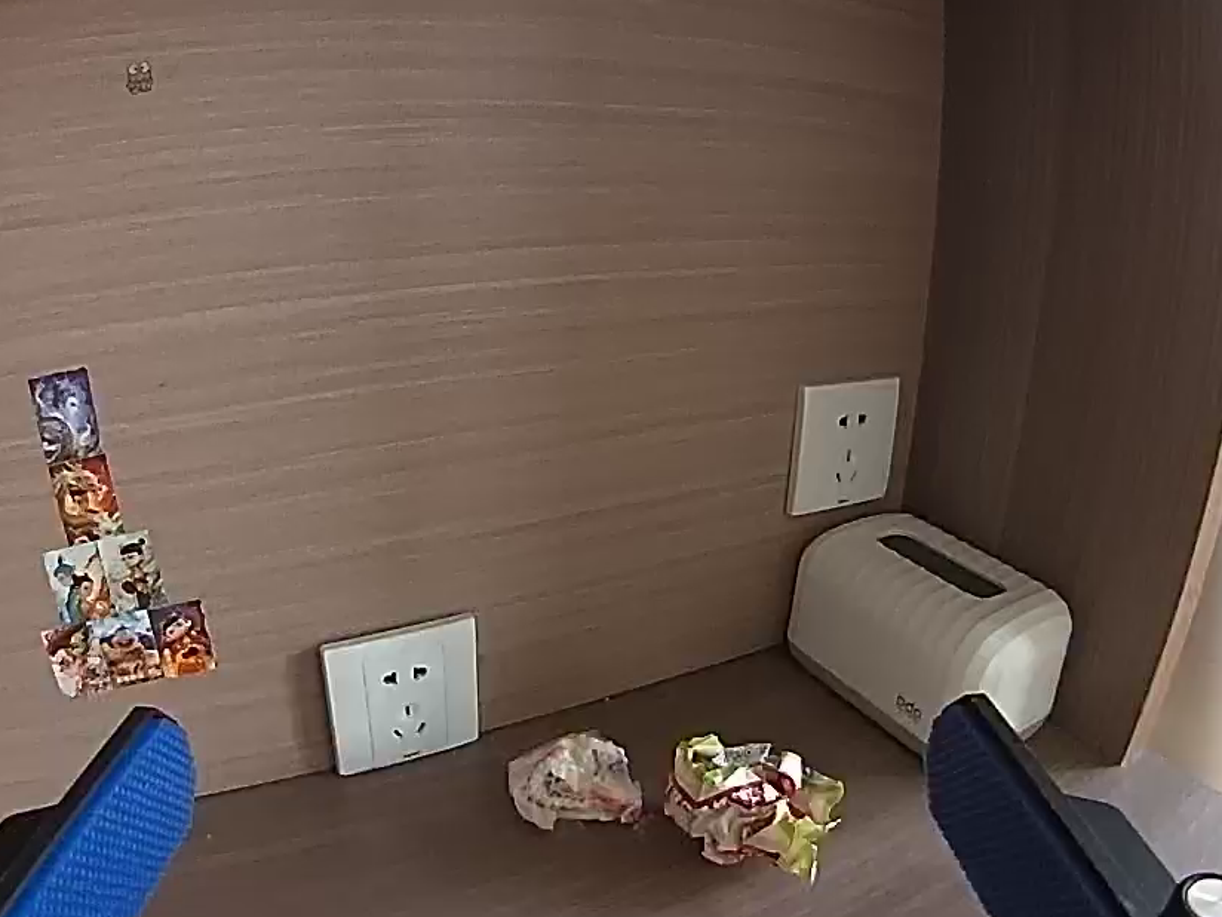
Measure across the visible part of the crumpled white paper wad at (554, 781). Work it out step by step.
Physical span ≈ 6.4 cm
Edges: (506, 785), (633, 776)
Span in pixels = √((633 − 506)² + (785 − 776)²) = 127 px
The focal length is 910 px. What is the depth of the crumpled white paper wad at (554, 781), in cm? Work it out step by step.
Distance from the camera = focal length × physical span ÷ span in pixels = 910 × 6.4 ÷ 127 = 45.9 cm
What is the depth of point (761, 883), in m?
0.41
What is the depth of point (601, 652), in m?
0.54
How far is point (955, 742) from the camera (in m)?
0.10
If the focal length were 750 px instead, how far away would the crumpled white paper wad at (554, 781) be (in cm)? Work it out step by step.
Distance from the camera = focal length × physical span ÷ span in pixels = 750 × 6.4 ÷ 127 = 37.8 cm
